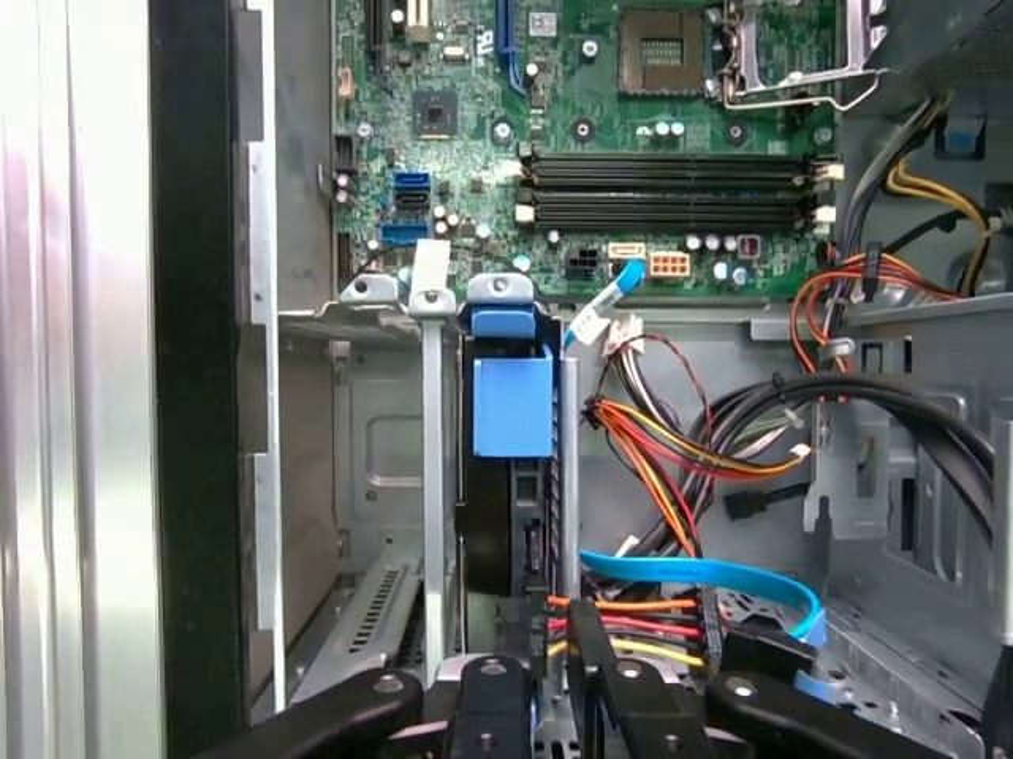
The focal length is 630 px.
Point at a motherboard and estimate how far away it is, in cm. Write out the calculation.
Pixel: (550, 135)
Endpoints: (334, 150), (833, 150)
Span in pixels = 833 - 334 = 499 px
Real span ≈ 24.3 cm
Depth = focal length · real span / span in pixels = 630 · 24.3 / 499 = 30.7 cm
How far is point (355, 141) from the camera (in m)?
0.293
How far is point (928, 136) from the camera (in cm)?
31.7
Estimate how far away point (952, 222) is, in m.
0.318
